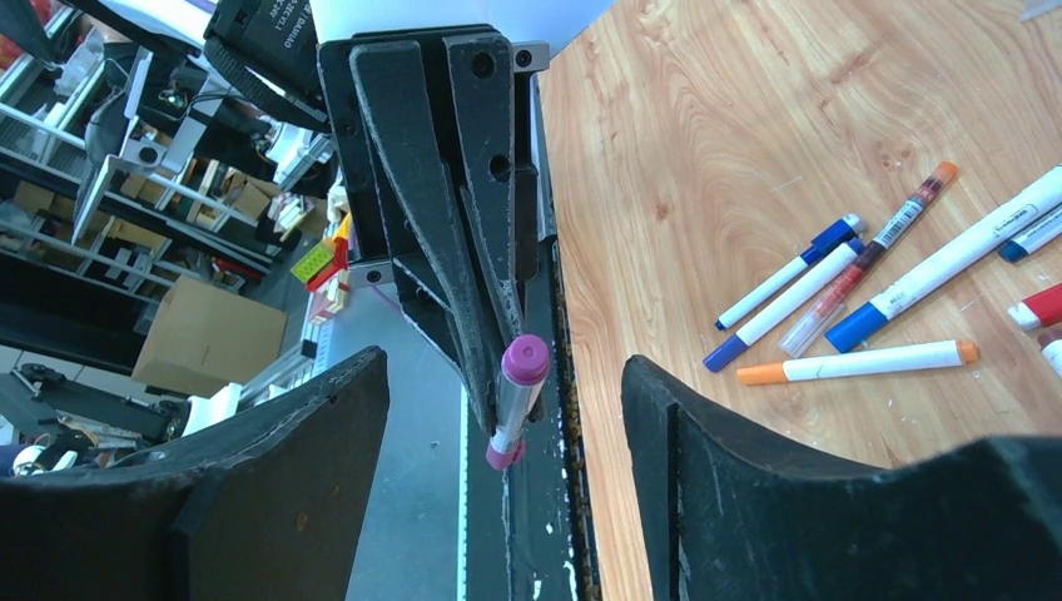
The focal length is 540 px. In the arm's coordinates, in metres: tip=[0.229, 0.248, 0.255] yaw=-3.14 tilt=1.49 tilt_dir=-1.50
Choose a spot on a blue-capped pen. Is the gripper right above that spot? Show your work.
Blue-capped pen: at (849, 226)
Where the gripper would land: (804, 505)
Gap right in the image ≈ 0.074 m
Gap up in the image ≈ 0.151 m
Image right, in the arm's axes = (cos(yaw), sin(yaw)) = (cos(-3.14), sin(-3.14)) = (-1.000, -0.002)
Image up, in the arm's axes = (-sin(yaw), cos(yaw)) = (0.002, -1.000)
Move = gap right × image right + gap up × image up = 0.074 × (-1.000, -0.002) + 0.151 × (0.002, -1.000) = (-0.074, -0.151) m
Target = tip + move = (0.229, 0.248) + (-0.074, -0.151) = (0.155, 0.097) m
Length of the move = √((-0.074)² + (-0.151)²) = 0.168 m
Lined up (within 0.02 m)? 0.168 ≥ 0.02, so no
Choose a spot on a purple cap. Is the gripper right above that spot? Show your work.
Purple cap: at (525, 359)
Where the gripper would land: (804, 505)
Gap right in the image ≈ 0.024 m (measured parallel to the ground, though from here the point appears left of the landing spot)
Gap up in the image ≈ -0.014 m (measured parallel to the ground, though from here the point appears above the landing spot)
Image right, in the arm's axes = (cos(yaw), sin(yaw)) = (cos(-3.14), sin(-3.14)) = (-1.000, -0.002)
Image up, in the arm's axes = (-sin(yaw), cos(yaw)) = (0.002, -1.000)
Move = gap right × image right + gap up × image up = 0.024 × (-1.000, -0.002) + (-0.014) × (0.002, -1.000) = (-0.024, 0.014) m
Target = tip + move = (0.229, 0.248) + (-0.024, 0.014) = (0.205, 0.262) m
Length of the move = √((-0.024)² + 0.014²) = 0.028 m
Lined up (within 0.02 m)? 0.028 ≥ 0.02, so no
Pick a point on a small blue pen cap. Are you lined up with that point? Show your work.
Small blue pen cap: at (864, 322)
Where the gripper would land: (804, 505)
Gap right in the image ≈ 0.062 m
Gap up in the image ≈ 0.087 m
Image right, in the arm's axes = (cos(yaw), sin(yaw)) = (cos(-3.14), sin(-3.14)) = (-1.000, -0.002)
Image up, in the arm's axes = (-sin(yaw), cos(yaw)) = (0.002, -1.000)
Move = gap right × image right + gap up × image up = 0.062 × (-1.000, -0.002) + 0.087 × (0.002, -1.000) = (-0.062, -0.087) m
Target = tip + move = (0.229, 0.248) + (-0.062, -0.087) = (0.167, 0.161) m
Length of the move = √((-0.062)² + (-0.087)²) = 0.107 m
Lined up (within 0.02 m)? 0.107 ≥ 0.02, so no
